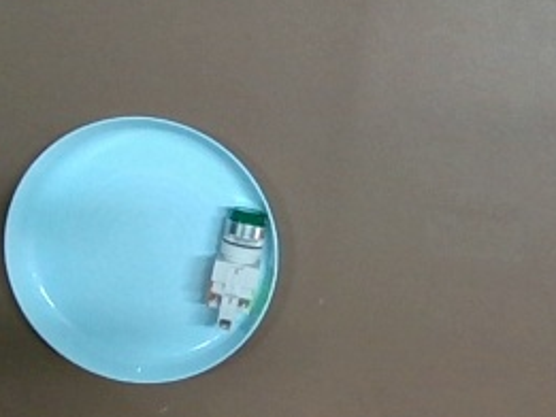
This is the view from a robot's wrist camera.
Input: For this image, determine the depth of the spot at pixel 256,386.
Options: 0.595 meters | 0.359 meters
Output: 0.595 meters
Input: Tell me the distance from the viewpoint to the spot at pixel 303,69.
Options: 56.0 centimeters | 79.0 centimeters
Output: 56.0 centimeters
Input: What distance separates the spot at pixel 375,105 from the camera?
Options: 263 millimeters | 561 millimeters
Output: 561 millimeters
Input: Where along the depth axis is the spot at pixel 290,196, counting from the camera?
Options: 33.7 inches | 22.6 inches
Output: 22.6 inches
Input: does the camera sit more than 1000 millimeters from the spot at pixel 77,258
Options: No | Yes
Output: No
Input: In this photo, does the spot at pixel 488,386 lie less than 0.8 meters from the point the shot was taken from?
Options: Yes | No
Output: Yes
